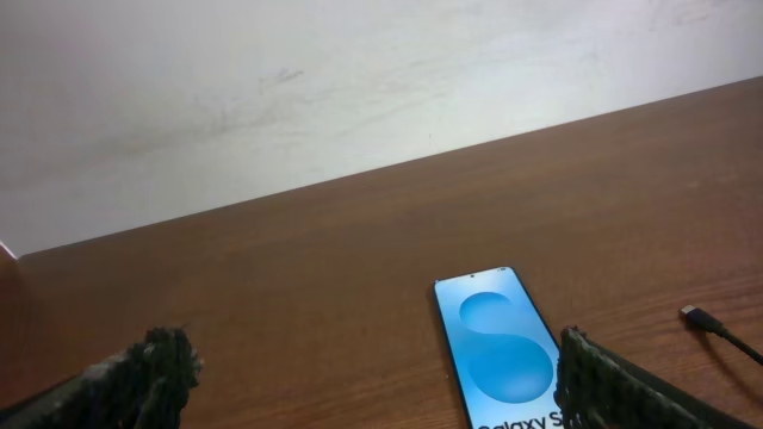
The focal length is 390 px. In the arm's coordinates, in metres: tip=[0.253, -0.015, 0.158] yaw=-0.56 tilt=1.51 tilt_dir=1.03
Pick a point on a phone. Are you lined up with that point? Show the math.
Phone: at (504, 349)
Spot straight below the gripper: below the image
Error right in the image ≈ 0.055 m
Error up in the image ≈ 0.131 m
Image right, in the arm's axes = (cos(yaw), sin(yaw)) = (cos(-0.56), sin(-0.56)) = (0.847, -0.531)
Image up, in the arm's axes = (-sin(yaw), cos(yaw)) = (0.531, 0.847)
Move = error right · image right + error up · image up = 0.055 · (0.847, -0.531) + 0.131 · (0.531, 0.847) = (0.116, 0.082) m
Target = tip + move = (0.253, -0.015) + (0.116, 0.082) = (0.369, 0.067) m
Distance to move = √(0.116² + 0.082²) = 0.142 m
Lined up (within 0.02 m)? 0.142 ≥ 0.02, so no
